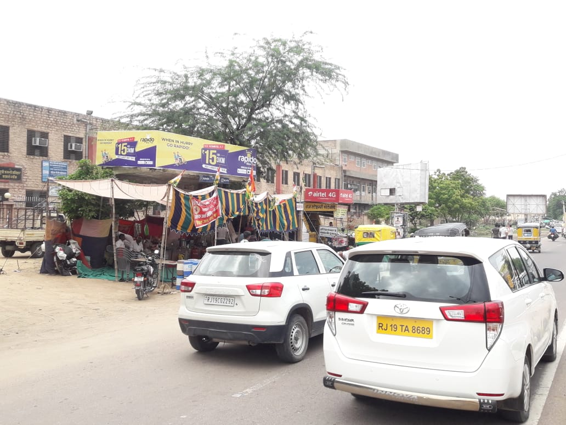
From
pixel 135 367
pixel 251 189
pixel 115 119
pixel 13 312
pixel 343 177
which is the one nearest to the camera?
pixel 135 367

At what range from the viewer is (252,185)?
54.8 feet

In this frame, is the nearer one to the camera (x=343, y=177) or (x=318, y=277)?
(x=318, y=277)

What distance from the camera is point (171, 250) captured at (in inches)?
725

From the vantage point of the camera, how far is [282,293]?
645cm

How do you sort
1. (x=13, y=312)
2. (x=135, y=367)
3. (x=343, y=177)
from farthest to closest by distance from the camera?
(x=343, y=177), (x=13, y=312), (x=135, y=367)

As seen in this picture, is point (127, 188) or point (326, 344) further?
point (127, 188)

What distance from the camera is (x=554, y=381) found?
5688mm

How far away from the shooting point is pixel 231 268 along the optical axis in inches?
267

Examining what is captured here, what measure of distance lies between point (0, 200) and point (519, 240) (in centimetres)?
3242

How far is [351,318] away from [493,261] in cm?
137

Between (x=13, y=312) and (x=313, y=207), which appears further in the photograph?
(x=313, y=207)

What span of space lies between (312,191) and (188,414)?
2178 centimetres

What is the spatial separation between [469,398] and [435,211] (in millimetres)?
51066

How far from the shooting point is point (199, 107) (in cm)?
2538

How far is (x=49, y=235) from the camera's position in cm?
1512

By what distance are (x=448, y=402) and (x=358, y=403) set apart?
133 cm

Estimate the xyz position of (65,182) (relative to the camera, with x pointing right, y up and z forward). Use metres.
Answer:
(-6.12, 0.86, 13.93)

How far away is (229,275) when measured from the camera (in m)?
6.69

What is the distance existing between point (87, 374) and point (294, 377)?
264 centimetres

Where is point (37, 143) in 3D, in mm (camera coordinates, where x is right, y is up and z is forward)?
(-14060, 3974, 28359)

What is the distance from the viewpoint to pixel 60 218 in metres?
15.4

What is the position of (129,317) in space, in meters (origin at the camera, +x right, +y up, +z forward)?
(-3.23, -2.20, 10.43)
